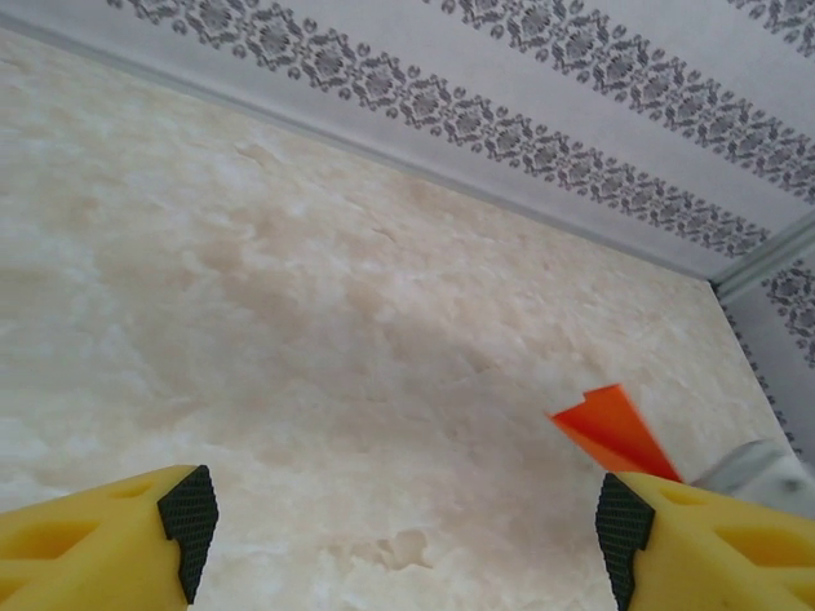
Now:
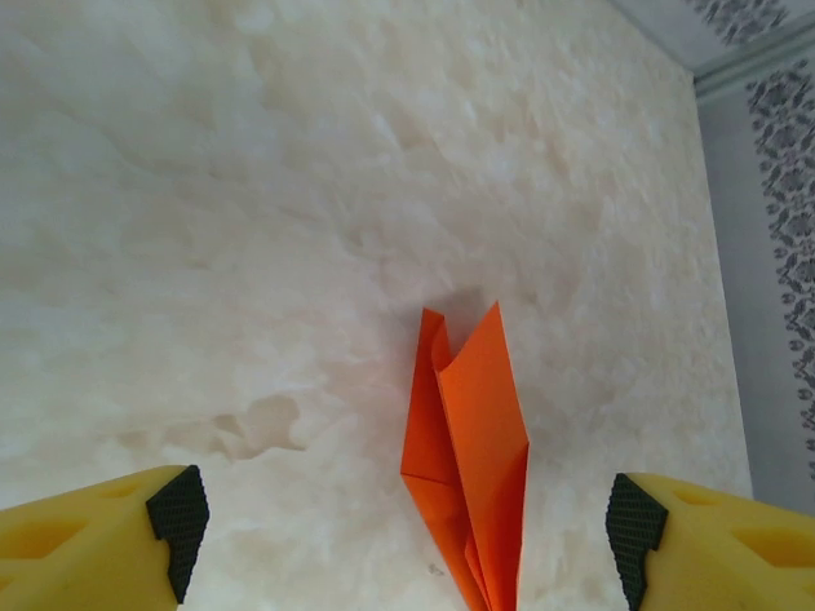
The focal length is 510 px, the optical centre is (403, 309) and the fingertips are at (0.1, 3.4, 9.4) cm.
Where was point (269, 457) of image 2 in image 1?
[410, 570]
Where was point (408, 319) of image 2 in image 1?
[493, 482]
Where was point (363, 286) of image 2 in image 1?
[460, 460]
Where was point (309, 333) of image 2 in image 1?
[429, 490]
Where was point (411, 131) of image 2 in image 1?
[481, 361]
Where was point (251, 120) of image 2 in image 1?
[386, 368]
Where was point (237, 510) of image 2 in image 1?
[392, 605]
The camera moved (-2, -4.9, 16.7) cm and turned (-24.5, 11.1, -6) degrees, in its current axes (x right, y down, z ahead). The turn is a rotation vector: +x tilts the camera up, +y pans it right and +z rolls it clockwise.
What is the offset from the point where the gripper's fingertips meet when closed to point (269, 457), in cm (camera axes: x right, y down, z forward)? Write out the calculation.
In image 1: (410, 570)
Lens distortion: small
Corrected for the turn = (410, 570) rotated by (24.5, -11.1, 6) degrees = (299, 329)
Parallax in y = 329 - 457 = -128 px
Pixels from centre = 329 - 309 = 20 px
Depth = (focal length * move down - pixels from centre * move ahead) / parallax = (510 * (-4.9) - 20 * 16.7) / (-128) = (-2499 - 334) / (-128) = -2833 / (-128) = 22.1 cm
Right of the camera = (x - centre x) * depth / focal length = (269 - 403) * 22.1 / 510 = -5.8 cm
Down from the camera = (y - centre y) * depth / focal length = (457 - 309) * 22.1 / 510 = 6.4 cm
Offset = (right, down, depth) - fingertips = (-5.8, 6.4, 22.1) - (0.1, 3.4, 9.4) = (-5.9, 3.0, 12.7) cm
Between the fingers? no
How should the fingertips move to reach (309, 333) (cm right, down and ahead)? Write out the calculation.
In image 1: (429, 490)
Lens distortion: small
Corrected for the turn = (429, 490) rotated by (24.5, -11.1, 6) degrees = (323, 262)
Parallax in y = 262 - 333 = -71 px
Pixels from centre = 262 - 309 = -47 px
Depth = (focal length * move down - pixels from centre * move ahead) / parallax = (510 * (-4.9) - (-47) * 16.7) / (-71) = (-2499 - (-784.9)) / (-71) = -1714.1 / (-71) = 24.1 cm
Right of the camera = (x - centre x) * depth / focal length = (309 - 403) * 24.1 / 510 = -4.4 cm
Down from the camera = (y - centre y) * depth / focal length = (333 - 309) * 24.1 / 510 = 1.1 cm
Offset = (right, down, depth) - fingertips = (-4.4, 1.1, 24.1) - (0.1, 3.4, 9.4) = (-4.5, -2.3, 14.7) cm
Between the fingers? no
